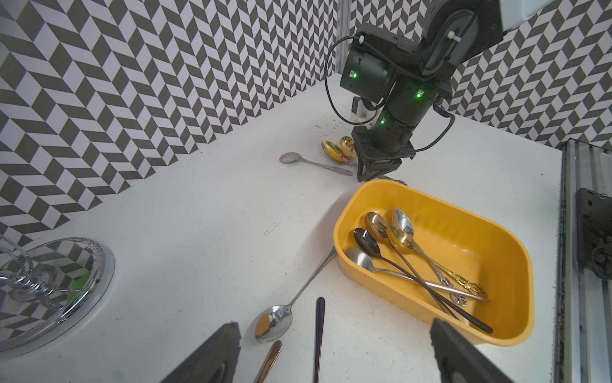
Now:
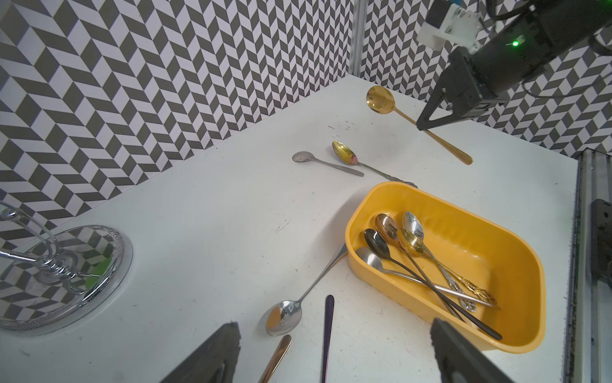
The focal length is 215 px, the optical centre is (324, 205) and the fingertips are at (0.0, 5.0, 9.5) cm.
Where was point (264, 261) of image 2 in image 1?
[252, 266]
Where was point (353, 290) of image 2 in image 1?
[344, 291]
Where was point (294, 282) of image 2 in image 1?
[284, 286]
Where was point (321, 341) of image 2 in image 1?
[313, 344]
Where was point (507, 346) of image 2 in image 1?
[498, 339]
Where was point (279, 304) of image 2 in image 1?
[268, 310]
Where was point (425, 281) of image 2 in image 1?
[415, 278]
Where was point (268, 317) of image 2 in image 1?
[257, 324]
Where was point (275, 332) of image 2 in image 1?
[265, 339]
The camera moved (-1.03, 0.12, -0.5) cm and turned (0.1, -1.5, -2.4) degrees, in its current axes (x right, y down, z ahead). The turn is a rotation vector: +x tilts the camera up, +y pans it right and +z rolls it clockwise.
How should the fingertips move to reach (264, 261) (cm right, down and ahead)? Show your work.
Match in image 1: (252, 266)
Lens distortion: small
Without the rotation = (252, 266) rotated by (-0.1, 1.5, 2.4) degrees = (256, 263)
Disparity in x = 256 − 264 = -8 px, too small to triangulate
Depth ≈ 34.2 cm
Right of the camera ≈ -9.7 cm
Down from the camera ≈ 8.4 cm
Offset = (right, down, depth) − fingertips = (-9.7, 8.4, 34.2) − (0.0, 5.0, 9.5) = (-9.7, 3.4, 24.7) cm
Between the fingers? no
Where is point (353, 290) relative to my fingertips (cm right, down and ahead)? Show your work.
Match in image 1: (344, 291)
Lens distortion: small
Without the rotation = (344, 291) rotated by (-0.1, 1.5, 2.4) degrees = (346, 293)
Disparity in x = 346 − 353 = -7 px, too small to triangulate
Depth ≈ 31.5 cm
Right of the camera ≈ 4.2 cm
Down from the camera ≈ 11.6 cm
Offset = (right, down, depth) − fingertips = (4.2, 11.6, 31.5) − (0.0, 5.0, 9.5) = (4.2, 6.6, 22.0) cm
Between the fingers? no
